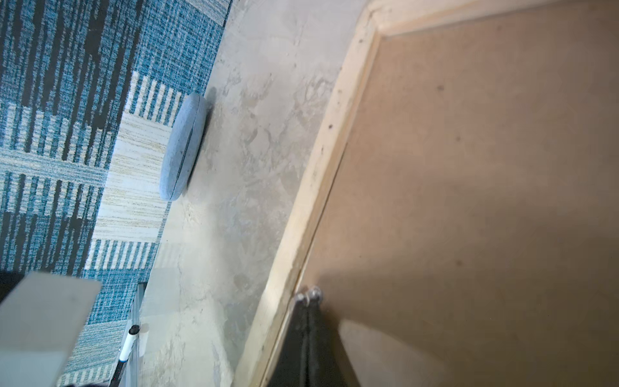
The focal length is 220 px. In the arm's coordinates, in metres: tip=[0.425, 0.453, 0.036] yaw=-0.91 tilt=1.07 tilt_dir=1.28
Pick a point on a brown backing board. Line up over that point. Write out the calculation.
Brown backing board: at (465, 252)
Where the gripper would land: (316, 313)
Gap right in the picture: about 0.062 m
Gap up in the picture: about 0.021 m
Picture right, in the arm's axes = (cos(yaw), sin(yaw)) = (cos(-0.91), sin(-0.91)) = (0.614, -0.790)
Picture up, in the arm's axes = (-sin(yaw), cos(yaw)) = (0.790, 0.614)
Move = gap right * picture right + gap up * picture up = 0.062 * (0.614, -0.790) + 0.021 * (0.790, 0.614) = (0.055, -0.036) m
New position = tip + move = (0.425, 0.453) + (0.055, -0.036) = (0.480, 0.417) m
Distance to move = sqrt(0.055^2 + (-0.036)^2) = 0.066 m
Already lined up (within 0.02 m)? 0.066 >= 0.02, so no
